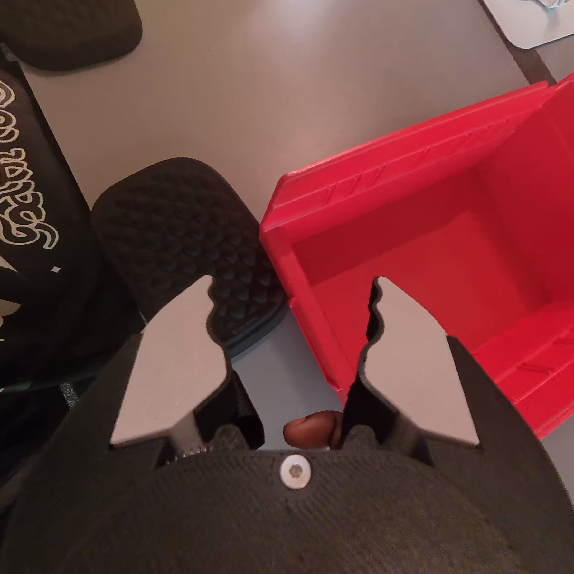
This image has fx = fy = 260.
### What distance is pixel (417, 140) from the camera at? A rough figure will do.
Depth: 19 centimetres.

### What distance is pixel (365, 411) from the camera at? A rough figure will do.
Depth: 7 centimetres.

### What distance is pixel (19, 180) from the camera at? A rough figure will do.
Depth: 23 centimetres.

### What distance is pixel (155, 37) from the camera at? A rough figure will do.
Depth: 28 centimetres.

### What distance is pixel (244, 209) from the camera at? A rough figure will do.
Depth: 24 centimetres.

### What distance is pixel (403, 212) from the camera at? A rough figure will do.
Depth: 28 centimetres.

